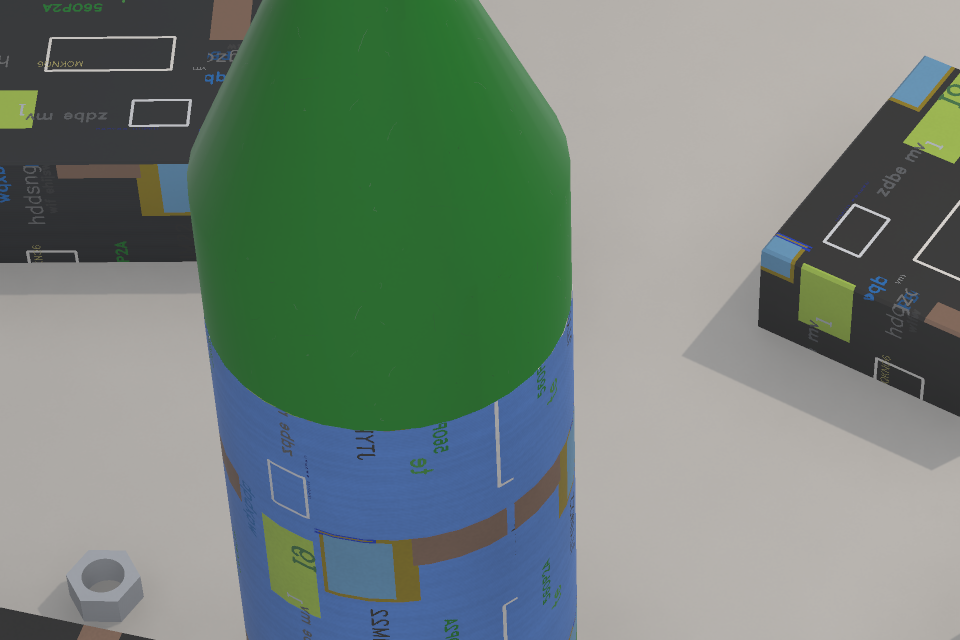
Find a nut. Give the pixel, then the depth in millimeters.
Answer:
(100,571), 820 millimeters

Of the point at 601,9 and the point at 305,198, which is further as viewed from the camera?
the point at 601,9

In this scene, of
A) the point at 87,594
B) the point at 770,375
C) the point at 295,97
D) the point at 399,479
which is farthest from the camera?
the point at 770,375

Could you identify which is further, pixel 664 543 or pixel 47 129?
pixel 47 129

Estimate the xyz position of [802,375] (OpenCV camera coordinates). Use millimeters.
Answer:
(84, 14, 863)

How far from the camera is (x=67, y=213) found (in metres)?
0.884

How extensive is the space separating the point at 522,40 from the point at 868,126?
12.0cm

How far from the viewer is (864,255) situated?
850 mm

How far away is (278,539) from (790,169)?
10.68 inches

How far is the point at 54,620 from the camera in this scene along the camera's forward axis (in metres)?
0.792

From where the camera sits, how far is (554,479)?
27.38 inches

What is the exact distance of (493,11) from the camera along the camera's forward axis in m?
0.964

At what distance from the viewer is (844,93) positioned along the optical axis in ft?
3.069

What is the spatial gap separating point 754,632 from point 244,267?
0.222m

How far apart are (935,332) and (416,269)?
24.4 cm

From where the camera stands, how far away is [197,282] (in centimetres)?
89.2

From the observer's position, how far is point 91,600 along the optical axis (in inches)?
31.79

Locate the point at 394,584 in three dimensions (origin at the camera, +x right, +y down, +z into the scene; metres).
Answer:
(-0.018, 0.055, 0.689)
